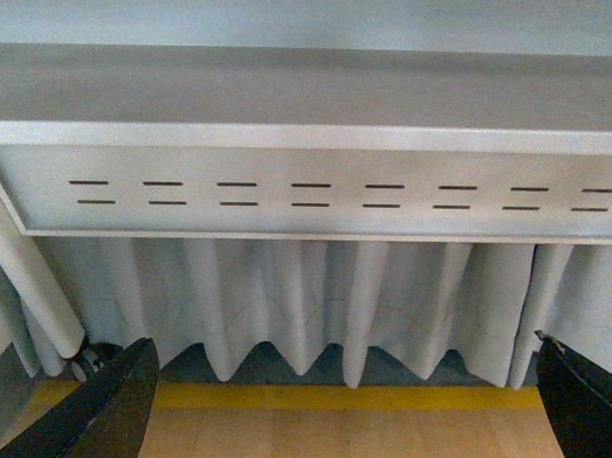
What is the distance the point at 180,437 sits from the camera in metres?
0.725

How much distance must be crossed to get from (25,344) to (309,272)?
1.534 ft

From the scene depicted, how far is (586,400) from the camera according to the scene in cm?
8.2

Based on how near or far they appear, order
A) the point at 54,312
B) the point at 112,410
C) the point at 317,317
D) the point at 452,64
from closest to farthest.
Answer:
the point at 112,410 < the point at 452,64 < the point at 54,312 < the point at 317,317

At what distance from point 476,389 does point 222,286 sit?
0.494m

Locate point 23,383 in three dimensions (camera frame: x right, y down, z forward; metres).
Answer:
(-0.461, 0.253, 0.739)

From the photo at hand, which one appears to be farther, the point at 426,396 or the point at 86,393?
the point at 426,396

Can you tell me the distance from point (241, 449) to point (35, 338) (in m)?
0.362

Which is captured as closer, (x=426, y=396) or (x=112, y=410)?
(x=112, y=410)

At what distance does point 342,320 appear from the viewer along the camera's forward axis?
779 millimetres

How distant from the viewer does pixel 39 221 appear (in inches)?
20.21

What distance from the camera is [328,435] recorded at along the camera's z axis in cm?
74.4

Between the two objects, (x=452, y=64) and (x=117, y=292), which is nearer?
(x=452, y=64)

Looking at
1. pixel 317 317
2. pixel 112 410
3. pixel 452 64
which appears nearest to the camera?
pixel 112 410

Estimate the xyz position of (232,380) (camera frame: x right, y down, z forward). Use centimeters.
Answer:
(-13.2, 27.1, 82.2)

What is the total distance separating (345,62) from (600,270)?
0.486 m

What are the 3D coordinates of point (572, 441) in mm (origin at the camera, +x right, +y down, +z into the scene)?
(50, 40, 86)

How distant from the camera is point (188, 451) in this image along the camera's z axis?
0.706 metres

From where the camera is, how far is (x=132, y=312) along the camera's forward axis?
2.305 feet

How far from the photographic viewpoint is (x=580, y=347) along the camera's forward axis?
0.754 m

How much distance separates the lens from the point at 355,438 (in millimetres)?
742

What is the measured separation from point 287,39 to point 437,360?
0.560 meters
